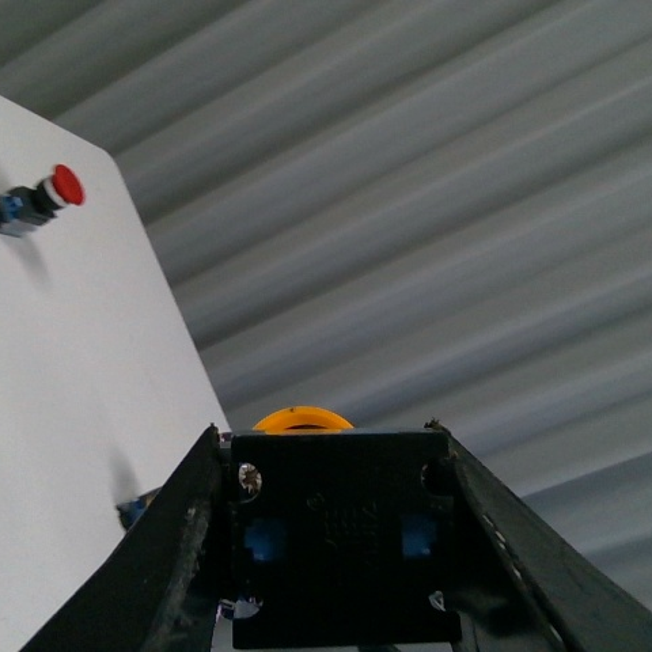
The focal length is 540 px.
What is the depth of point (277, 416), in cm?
11.8
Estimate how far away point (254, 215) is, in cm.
97.9
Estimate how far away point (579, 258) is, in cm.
88.1
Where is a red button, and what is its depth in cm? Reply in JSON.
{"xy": [67, 182], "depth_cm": 48.0}
